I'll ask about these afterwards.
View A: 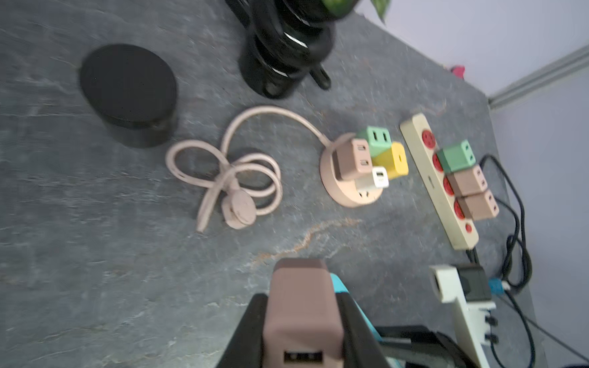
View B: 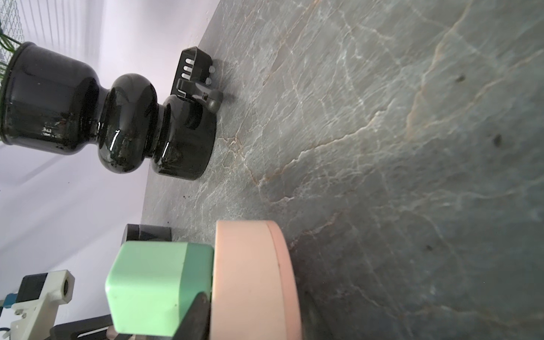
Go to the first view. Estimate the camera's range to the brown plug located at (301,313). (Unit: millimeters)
70 millimeters
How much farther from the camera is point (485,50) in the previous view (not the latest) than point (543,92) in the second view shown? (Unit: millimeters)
480 millimeters
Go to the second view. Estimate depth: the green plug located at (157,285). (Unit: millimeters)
94 millimeters
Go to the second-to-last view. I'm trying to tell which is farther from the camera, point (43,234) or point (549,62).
point (549,62)
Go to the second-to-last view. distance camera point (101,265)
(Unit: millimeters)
201 millimeters
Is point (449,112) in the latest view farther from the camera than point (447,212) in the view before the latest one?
no
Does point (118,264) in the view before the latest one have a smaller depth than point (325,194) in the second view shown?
no
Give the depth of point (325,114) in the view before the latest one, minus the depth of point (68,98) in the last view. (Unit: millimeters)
149 millimeters
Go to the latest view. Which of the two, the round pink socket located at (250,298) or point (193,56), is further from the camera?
point (193,56)
